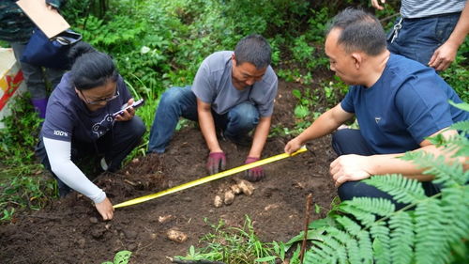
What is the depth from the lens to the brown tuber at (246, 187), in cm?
297.7
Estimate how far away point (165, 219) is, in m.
2.764
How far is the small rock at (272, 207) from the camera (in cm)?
281.8
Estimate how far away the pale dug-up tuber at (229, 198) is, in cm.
288.9
